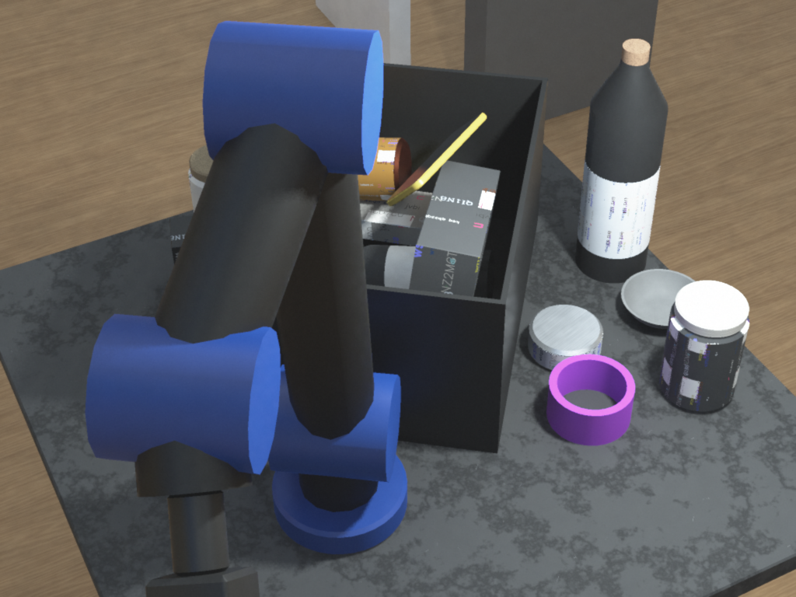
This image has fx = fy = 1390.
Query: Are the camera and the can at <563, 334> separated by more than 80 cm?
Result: yep
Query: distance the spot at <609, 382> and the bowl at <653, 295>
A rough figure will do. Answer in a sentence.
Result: The distance of the spot at <609, 382> from the bowl at <653, 295> is about 18 cm.
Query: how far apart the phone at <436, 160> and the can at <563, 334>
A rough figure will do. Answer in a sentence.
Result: The estimated distance from the can at <563, 334> to the phone at <436, 160> is 25 cm.
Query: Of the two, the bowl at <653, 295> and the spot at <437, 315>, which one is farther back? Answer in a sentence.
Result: Between the bowl at <653, 295> and the spot at <437, 315>, the greater distance from the camera belongs to the bowl at <653, 295>.
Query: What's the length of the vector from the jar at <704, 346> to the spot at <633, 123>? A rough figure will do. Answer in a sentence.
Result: Measured point to point, the jar at <704, 346> and the spot at <633, 123> are 26 cm apart.
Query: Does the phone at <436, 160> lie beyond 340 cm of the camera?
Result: nope
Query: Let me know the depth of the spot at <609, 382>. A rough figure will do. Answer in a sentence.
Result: The spot at <609, 382> appears at a camera distance of 155 cm.
